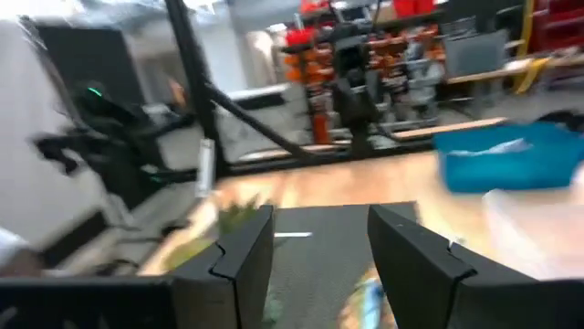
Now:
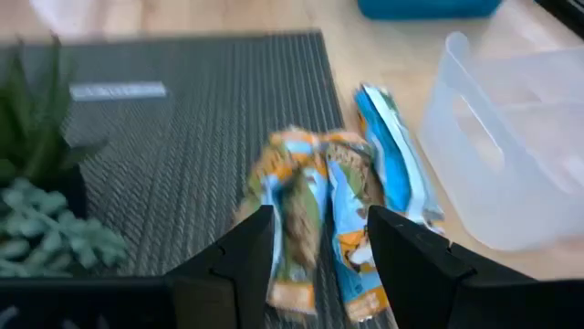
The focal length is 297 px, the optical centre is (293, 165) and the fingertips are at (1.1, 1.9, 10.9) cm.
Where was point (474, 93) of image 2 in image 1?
[510, 228]
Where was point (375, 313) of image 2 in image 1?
out of view
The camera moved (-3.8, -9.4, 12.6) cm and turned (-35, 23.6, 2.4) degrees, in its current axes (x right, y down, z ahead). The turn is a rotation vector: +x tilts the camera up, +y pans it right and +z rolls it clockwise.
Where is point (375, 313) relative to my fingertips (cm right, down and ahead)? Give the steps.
Same point in image 1: out of view, so can't triangulate
Depth ≈ 17.3 cm
Right of the camera = (x - centre x) * depth / focal length = (375 - 293) * 17.3 / 297 = 4.8 cm
Down from the camera = (y - centre y) * depth / focal length = (313 - 165) * 17.3 / 297 = 8.6 cm
From the fingertips = (right, down, depth) - fingertips = (4.8, 8.6, 17.3) - (1.1, 1.9, 10.9) = (3.7, 6.7, 6.4) cm
Between the fingers? no
